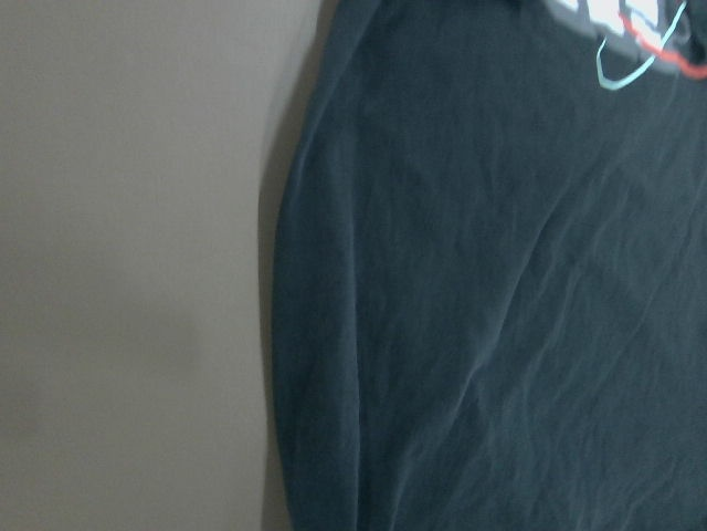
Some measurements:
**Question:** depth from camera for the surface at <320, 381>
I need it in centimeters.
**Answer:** around 23.1 centimeters

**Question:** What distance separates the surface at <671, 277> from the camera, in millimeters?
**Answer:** around 382 millimeters

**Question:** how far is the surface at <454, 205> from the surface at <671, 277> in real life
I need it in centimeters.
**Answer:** around 21.5 centimeters

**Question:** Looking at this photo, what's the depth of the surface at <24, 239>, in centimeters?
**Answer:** around 17.7 centimeters

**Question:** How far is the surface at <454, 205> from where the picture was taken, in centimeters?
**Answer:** around 27.5 centimeters

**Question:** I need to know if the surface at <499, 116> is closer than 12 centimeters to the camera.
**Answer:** no

